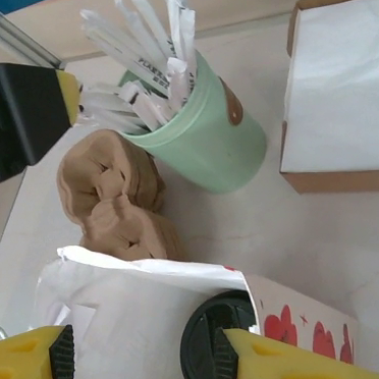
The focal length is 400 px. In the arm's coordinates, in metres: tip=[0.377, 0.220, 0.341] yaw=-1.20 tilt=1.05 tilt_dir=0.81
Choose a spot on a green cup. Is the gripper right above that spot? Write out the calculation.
Green cup: pixel (216, 146)
Spot straight below the gripper: (373, 377)
Gap right in the picture ≈ -0.083 m
Gap up in the picture ≈ 0.211 m
Picture right, in the arm's axes = (cos(yaw), sin(yaw)) = (cos(-1.20), sin(-1.20)) = (0.362, -0.932)
Picture up, in the arm's axes = (-sin(yaw), cos(yaw)) = (0.932, 0.362)
Move = gap right · picture right + gap up · picture up = -0.083 · (0.362, -0.932) + 0.211 · (0.932, 0.362) = (0.167, 0.154) m
Goal = tip + move = (0.377, 0.220) + (0.167, 0.154) = (0.544, 0.374) m
Length of the move = √(0.167² + 0.154²) = 0.227 m
Lined up (within 0.02 m)? 0.227 ≥ 0.02, so no
